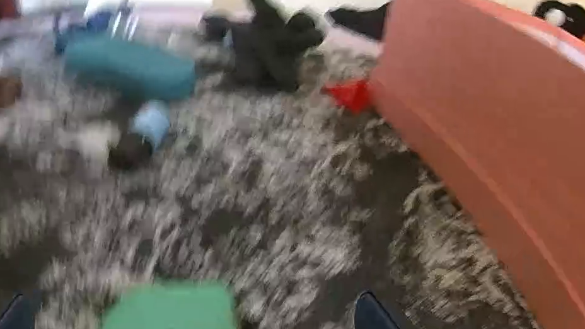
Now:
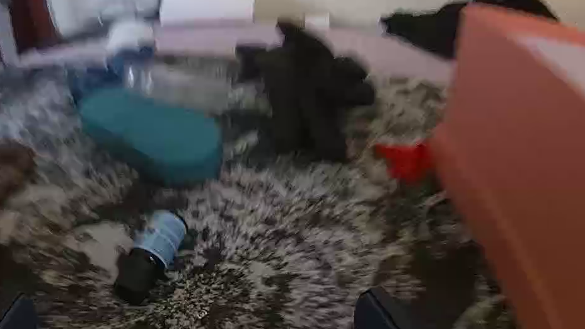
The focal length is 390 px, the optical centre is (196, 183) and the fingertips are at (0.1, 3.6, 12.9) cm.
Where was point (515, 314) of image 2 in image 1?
[456, 197]
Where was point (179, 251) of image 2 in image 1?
[165, 137]
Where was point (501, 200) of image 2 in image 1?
[437, 114]
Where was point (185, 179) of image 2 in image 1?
[164, 97]
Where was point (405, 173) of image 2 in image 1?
[349, 102]
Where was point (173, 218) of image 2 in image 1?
[158, 114]
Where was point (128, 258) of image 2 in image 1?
[118, 145]
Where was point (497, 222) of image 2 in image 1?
[435, 131]
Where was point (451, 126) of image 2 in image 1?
[388, 66]
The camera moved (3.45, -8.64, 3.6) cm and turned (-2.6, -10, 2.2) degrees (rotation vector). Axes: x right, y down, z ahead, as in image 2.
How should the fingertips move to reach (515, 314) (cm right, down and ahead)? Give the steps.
Match in image 1: (456, 197)
Lens distortion: too large to triangulate
Depth ≈ 15.9 cm
Right of the camera ≈ 18.5 cm
Down from the camera ≈ 7.6 cm
From the fingertips = (right, down, depth) - fingertips = (18.5, 7.6, 15.9) - (0.1, 3.6, 12.9) = (18.4, 4.0, 3.0) cm
Is that point where the fingertips would close? no
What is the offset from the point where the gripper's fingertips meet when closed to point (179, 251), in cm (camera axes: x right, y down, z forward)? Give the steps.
Match in image 1: (165, 137)
Lens distortion: small
Corrected for the turn = (165, 137) rotated by (2.6, 10, -2.2) degrees = (231, 119)
Disparity in y = 119 - 251 = -132 px
Pixels from centre = 119 - 183 = -64 px
Depth = (focal length · move down - pixels from centre · move ahead) / disparity = (390 · (-8.64) - (-64) · 3.6) / (-132) = (-3369.6 - (-230.4)) / (-132) = -3139.2 / (-132) = 23.8 cm
Right of the camera = (x - centre x) · depth / focal length = (179 - 196) · 23.8 / 390 = -1.0 cm
Down from the camera = (y - centre y) · depth / focal length = (251 - 183) · 23.8 / 390 = 4.1 cm
From the fingertips = (right, down, depth) - fingertips = (-1.0, 4.1, 23.8) - (0.1, 3.6, 12.9) = (-1.1, 0.5, 10.9) cm
Is that point where the fingertips would close? no
